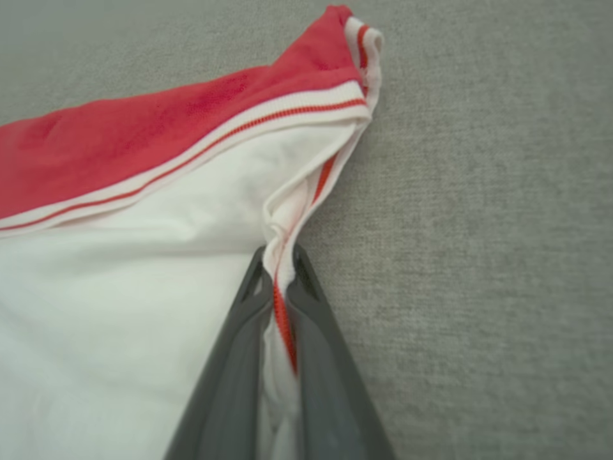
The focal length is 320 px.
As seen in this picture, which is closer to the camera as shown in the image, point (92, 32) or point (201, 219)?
point (201, 219)

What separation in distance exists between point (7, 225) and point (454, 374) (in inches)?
6.50

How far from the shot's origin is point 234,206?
9.3cm

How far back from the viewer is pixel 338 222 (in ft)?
0.33

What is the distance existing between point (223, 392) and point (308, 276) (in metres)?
0.04

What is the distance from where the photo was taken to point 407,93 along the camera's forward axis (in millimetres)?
125

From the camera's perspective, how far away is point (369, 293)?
3.48 inches

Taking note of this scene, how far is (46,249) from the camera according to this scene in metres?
0.10

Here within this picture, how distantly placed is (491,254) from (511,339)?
2.2 centimetres

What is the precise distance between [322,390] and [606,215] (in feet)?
0.29

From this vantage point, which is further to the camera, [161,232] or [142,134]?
[142,134]

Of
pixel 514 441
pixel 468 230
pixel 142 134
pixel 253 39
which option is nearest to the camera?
pixel 514 441

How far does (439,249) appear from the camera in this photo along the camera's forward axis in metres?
0.09

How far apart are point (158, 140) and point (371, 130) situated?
0.275 ft

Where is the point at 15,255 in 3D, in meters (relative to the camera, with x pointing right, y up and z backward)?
(-0.106, -0.009, -0.102)

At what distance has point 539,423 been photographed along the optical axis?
0.07 meters

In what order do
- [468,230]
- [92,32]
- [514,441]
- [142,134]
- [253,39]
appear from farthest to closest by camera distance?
[92,32], [253,39], [142,134], [468,230], [514,441]

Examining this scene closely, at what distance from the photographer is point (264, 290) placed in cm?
8.0

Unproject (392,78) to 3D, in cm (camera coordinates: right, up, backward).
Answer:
(3.4, 6.1, -13.2)

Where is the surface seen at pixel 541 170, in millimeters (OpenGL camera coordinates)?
(68, 17, -99)

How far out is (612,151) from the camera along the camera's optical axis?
9.9 cm

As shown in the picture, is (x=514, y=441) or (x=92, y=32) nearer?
(x=514, y=441)

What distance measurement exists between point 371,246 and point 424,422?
0.04m
